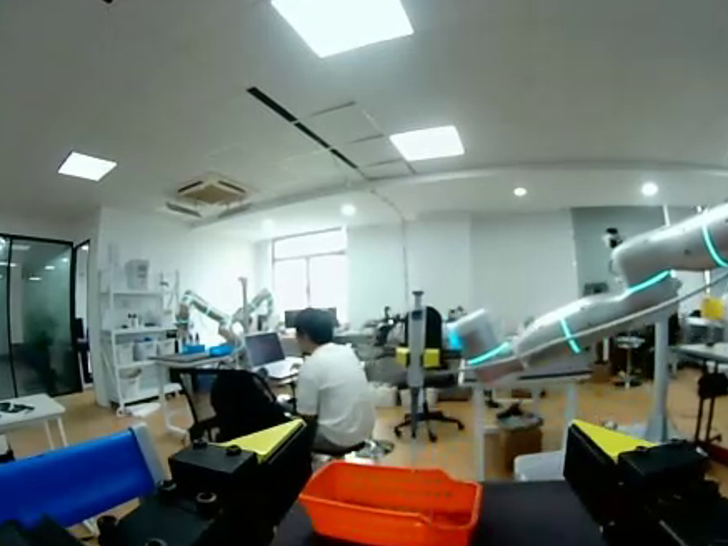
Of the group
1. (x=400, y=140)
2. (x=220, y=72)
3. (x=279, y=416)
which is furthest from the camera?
(x=400, y=140)

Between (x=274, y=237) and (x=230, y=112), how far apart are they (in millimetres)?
3675

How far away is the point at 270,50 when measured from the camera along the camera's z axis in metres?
1.752

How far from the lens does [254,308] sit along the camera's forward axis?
340.6 cm

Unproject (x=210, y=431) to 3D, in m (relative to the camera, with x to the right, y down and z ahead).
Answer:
(-0.697, 0.660, 1.327)

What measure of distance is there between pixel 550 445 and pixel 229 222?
195.24 inches

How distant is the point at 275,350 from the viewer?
2.412 metres

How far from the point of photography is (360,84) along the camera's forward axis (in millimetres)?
2195

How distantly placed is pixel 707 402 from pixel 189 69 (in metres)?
5.068

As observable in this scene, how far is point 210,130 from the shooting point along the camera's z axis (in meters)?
2.598

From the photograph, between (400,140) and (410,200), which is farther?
(410,200)

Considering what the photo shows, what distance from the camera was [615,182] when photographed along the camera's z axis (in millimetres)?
3421

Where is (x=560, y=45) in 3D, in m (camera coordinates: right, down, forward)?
(1.083, -1.416, 1.563)

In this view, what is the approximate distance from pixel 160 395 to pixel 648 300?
3760mm

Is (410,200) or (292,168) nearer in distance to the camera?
(292,168)

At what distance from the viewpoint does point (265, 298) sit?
3.569 m

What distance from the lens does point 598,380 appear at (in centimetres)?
368.2

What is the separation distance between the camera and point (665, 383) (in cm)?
158.5

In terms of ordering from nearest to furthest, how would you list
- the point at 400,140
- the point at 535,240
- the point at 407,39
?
the point at 407,39
the point at 400,140
the point at 535,240

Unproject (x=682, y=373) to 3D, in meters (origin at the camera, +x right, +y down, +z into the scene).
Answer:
(4.099, 1.295, 3.091)

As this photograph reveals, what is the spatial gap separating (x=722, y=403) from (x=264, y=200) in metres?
5.912

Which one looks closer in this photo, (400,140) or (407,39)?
(407,39)

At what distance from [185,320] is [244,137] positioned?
159.8 centimetres
